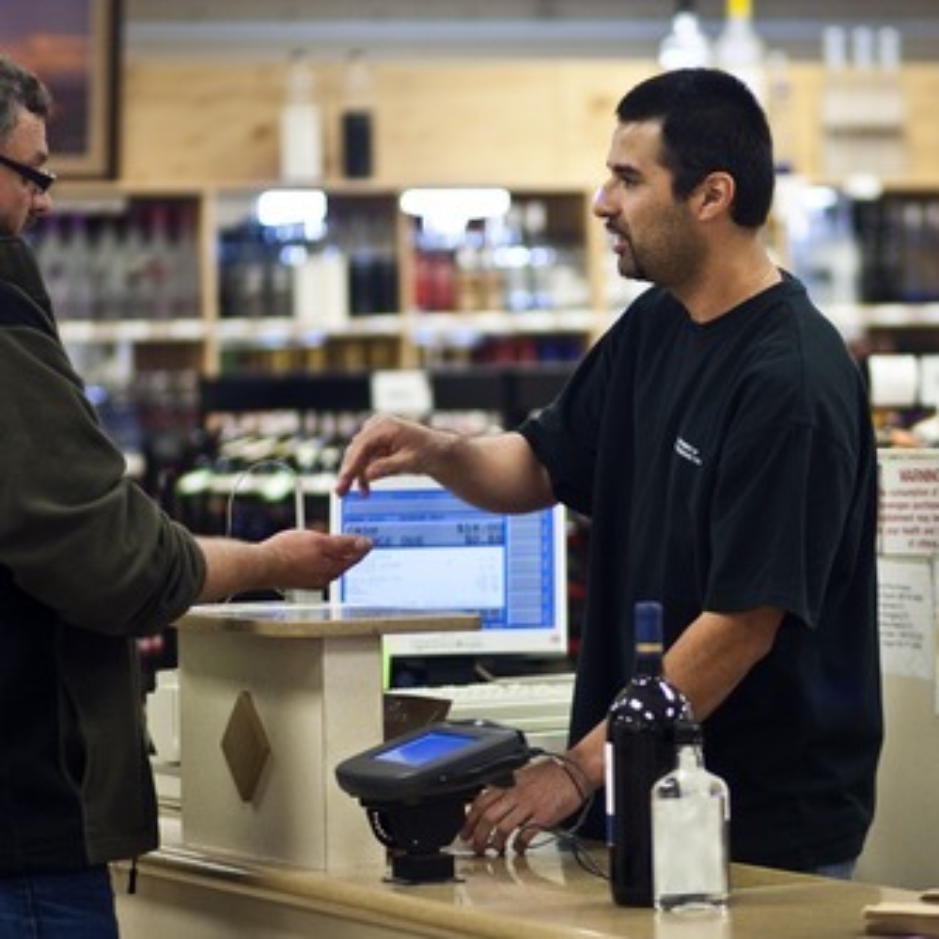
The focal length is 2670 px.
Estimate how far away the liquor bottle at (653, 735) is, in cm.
297.9
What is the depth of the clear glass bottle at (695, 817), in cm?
293.0
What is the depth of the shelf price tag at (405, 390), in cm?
760.5
